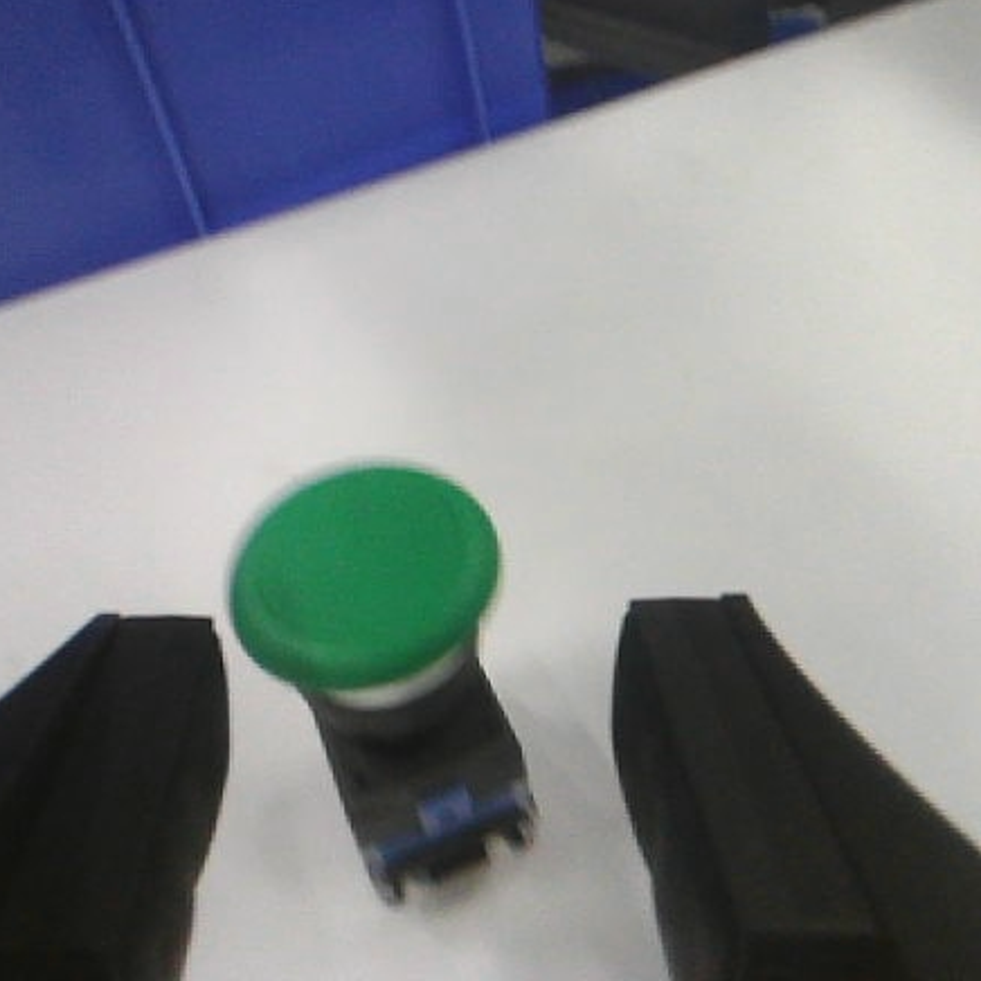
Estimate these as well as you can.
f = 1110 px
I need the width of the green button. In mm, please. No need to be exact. 38
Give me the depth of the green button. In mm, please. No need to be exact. 154
